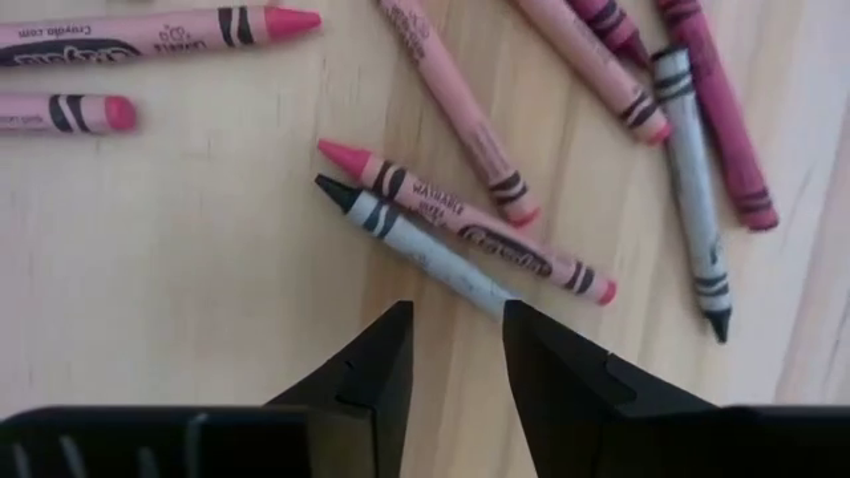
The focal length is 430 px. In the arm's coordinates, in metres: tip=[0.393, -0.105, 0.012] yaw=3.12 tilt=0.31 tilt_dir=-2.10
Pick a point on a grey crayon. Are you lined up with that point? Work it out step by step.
Grey crayon: at (419, 246)
Going straight down, the gripper lands at: (454, 302)
Gap right in the image ≈ -0.011 m
Gap up in the image ≈ 0.017 m
Image right, in the arm's axes = (cos(yaw), sin(yaw)) = (cos(3.12), sin(3.12)) = (-1.000, 0.022)
Image up, in the arm's axes = (-sin(yaw), cos(yaw)) = (-0.022, -1.000)
Move = gap right · image right + gap up · image up = -0.011 · (-1.000, 0.022) + 0.017 · (-0.022, -1.000) = (0.011, -0.017) m
Goal = tip + move = (0.393, -0.105) + (0.011, -0.017) = (0.404, -0.122) m
Length of the move = √(0.011² + (-0.017)²) = 0.02025 m
Lined up (within 0.02 m)? 0.02025 ≥ 0.02, so no
